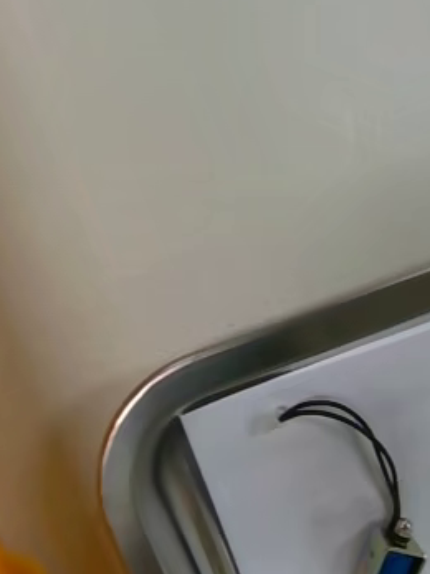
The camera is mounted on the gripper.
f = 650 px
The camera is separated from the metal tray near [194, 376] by 17.5cm.
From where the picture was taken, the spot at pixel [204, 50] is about 20.0cm away.
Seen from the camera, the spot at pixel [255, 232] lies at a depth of 20.4cm.
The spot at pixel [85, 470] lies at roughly 20.7cm from the camera.
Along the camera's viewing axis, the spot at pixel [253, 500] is 20.7cm out.
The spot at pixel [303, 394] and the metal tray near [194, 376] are 4.6cm apart.
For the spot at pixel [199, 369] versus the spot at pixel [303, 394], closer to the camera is the spot at pixel [199, 369].
